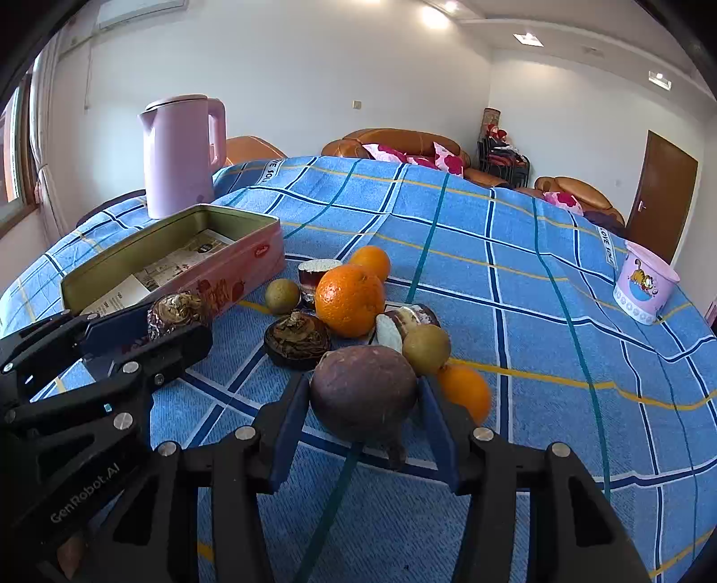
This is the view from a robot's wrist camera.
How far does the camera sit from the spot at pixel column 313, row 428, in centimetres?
13.0 cm
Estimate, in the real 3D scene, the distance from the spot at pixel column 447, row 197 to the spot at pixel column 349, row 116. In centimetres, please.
257.2 cm
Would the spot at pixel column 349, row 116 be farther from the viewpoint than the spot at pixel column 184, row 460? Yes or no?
yes
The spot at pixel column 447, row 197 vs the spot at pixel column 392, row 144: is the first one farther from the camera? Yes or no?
no
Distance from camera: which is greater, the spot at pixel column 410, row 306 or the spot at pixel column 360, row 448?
the spot at pixel column 410, row 306
